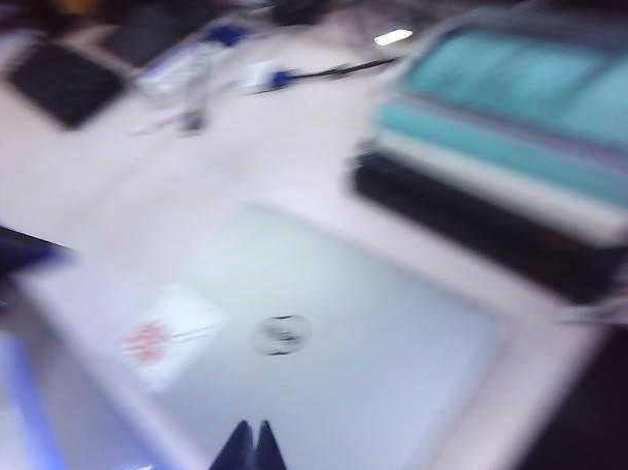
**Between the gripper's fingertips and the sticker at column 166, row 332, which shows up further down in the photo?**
The gripper's fingertips

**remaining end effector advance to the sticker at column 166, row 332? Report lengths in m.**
0.303 m

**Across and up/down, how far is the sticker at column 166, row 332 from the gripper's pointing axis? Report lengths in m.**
Left: 0.137 m, down: 0.248 m

